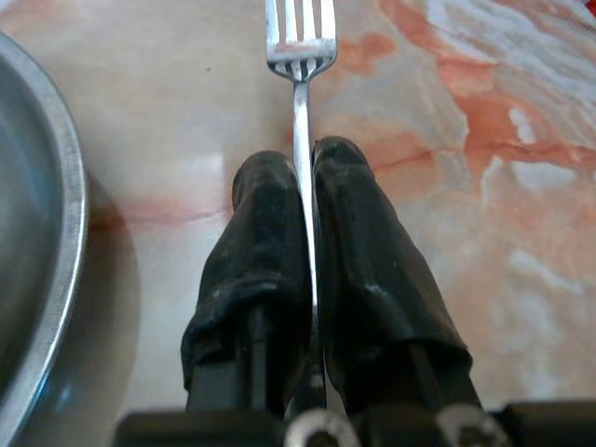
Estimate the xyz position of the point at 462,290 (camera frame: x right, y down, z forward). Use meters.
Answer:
(0.051, 0.021, 0.116)

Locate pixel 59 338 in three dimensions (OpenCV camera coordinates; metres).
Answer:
(-0.053, 0.025, 0.081)

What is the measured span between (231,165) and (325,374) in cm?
7.4

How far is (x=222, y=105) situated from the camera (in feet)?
0.457

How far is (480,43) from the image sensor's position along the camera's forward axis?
7.58 inches

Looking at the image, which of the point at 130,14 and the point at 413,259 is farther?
the point at 130,14

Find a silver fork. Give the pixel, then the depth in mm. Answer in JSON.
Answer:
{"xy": [299, 56], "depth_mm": 125}

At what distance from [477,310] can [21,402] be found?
11.7cm

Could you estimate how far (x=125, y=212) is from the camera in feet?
0.366

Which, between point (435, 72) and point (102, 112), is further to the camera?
point (435, 72)

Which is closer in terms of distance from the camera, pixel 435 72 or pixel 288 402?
pixel 288 402

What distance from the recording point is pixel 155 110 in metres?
0.135

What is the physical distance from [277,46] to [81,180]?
7.5 cm

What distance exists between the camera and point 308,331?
0.239 ft

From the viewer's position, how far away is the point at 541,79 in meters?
0.184

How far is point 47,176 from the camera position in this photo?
0.336 feet

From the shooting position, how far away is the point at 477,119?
0.161 meters
